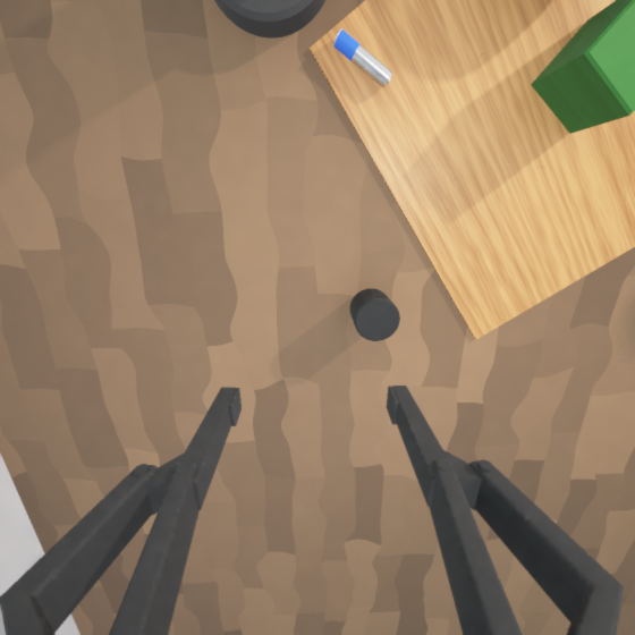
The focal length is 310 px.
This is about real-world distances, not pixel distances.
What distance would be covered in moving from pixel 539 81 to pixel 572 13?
48 millimetres

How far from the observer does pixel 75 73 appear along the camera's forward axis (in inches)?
8.64

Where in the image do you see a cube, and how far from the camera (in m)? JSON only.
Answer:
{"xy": [593, 70], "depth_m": 0.184}

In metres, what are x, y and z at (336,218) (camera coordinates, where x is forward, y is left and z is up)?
(0.255, -0.016, 0.082)

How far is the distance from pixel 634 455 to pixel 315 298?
400mm

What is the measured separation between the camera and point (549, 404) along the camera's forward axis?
1.044ft

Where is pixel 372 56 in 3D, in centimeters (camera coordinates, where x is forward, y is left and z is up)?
(21.0, -3.8, 17.9)

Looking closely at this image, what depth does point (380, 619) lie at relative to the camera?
0.43 meters

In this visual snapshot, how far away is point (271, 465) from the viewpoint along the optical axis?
1.106 ft

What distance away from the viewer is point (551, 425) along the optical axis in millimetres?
327

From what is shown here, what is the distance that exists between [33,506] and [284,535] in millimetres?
289

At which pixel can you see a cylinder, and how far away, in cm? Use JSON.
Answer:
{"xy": [374, 314], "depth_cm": 24.5}

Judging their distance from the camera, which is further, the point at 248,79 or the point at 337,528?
the point at 337,528

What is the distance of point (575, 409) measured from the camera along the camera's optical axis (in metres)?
0.32

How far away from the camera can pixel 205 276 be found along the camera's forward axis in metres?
0.27

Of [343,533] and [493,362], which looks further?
[343,533]

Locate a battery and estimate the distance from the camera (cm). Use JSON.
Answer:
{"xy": [362, 58], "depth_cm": 20.9}

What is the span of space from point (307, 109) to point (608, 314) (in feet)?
1.06

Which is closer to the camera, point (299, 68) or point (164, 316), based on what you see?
point (299, 68)

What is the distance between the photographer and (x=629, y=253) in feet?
0.88
